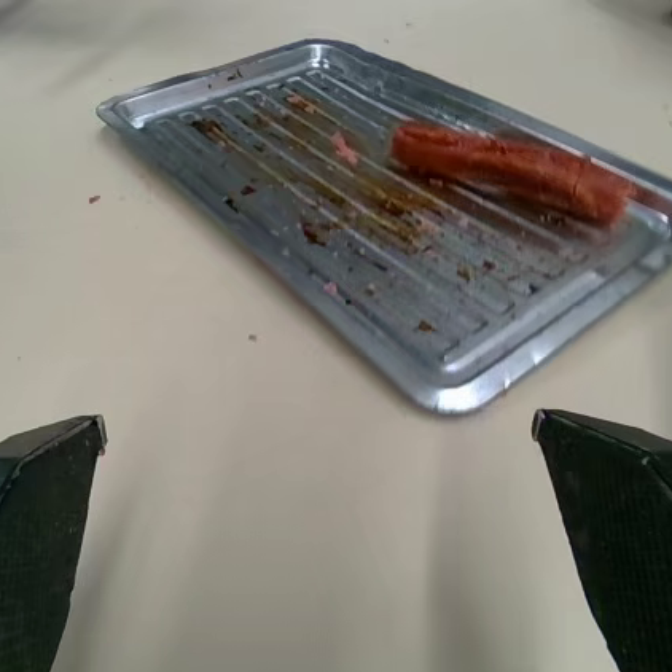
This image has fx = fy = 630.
(1) depth from camera for the sausage
Solution: 23.3 cm
(2) Set the gripper width for the sausage: how wide is it?
Solution: 2.0 cm
(3) Can you tell how far the silver metal baking tray is from the camera?
Solution: 22.0 cm
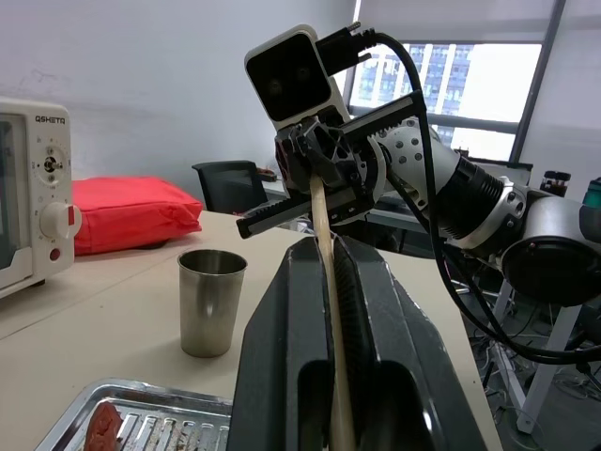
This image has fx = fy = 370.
(4) depth from camera for the tray
Solution: 25.1 cm
(5) Set the gripper width for the cup: how wide is it?
Solution: 5.1 cm
(6) Can you tell how far the cup is from the camera?
Solution: 33.6 cm
